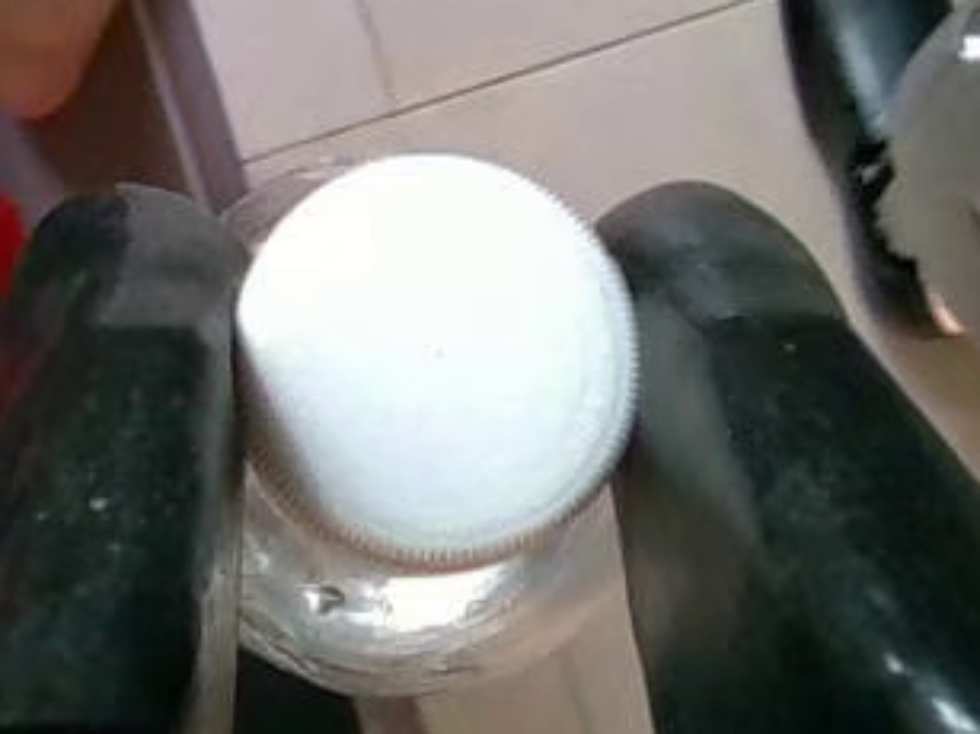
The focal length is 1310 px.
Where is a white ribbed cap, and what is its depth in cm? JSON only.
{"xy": [435, 317], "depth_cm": 8.3}
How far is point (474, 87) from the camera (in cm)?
64.8
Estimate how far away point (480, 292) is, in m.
0.084
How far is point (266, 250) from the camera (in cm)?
8.7
